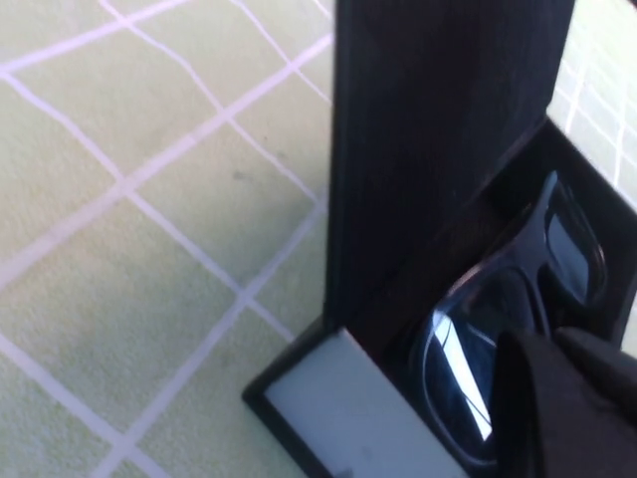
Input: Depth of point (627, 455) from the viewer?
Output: 6.6 centimetres.
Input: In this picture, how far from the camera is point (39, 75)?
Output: 14.7 centimetres.
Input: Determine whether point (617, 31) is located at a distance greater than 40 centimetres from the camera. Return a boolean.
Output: True
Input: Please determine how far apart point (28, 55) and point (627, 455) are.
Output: 15.0 centimetres.
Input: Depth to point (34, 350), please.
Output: 11.4 centimetres.
